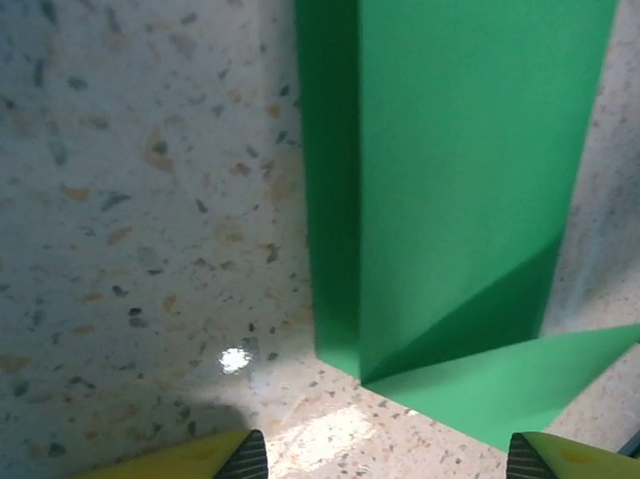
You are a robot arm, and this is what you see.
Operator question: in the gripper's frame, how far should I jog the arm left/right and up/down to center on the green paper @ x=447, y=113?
It's 1.2cm to the right and 6.1cm up in the gripper's frame.
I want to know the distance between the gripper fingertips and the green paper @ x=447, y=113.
7.0cm away.
